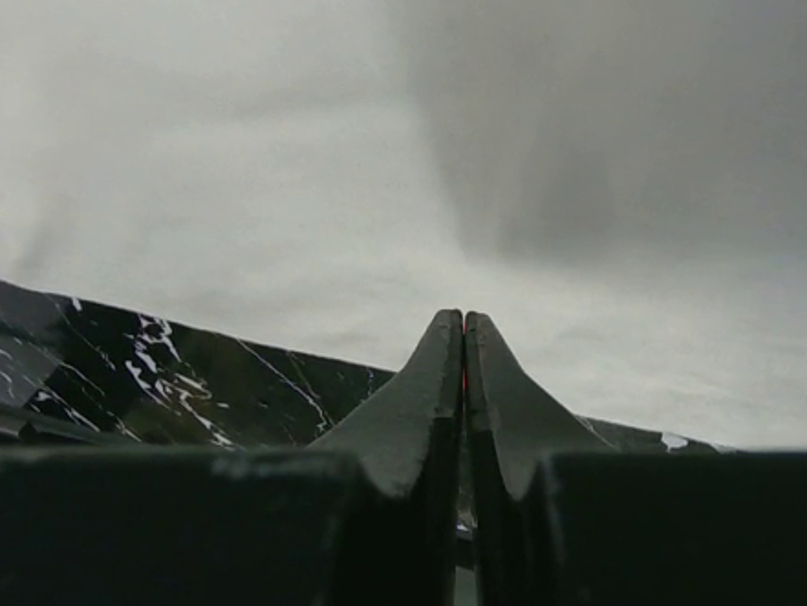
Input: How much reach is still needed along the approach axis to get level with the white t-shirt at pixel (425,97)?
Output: 0.030 m.
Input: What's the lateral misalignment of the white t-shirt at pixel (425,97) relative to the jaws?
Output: Left 0.007 m.
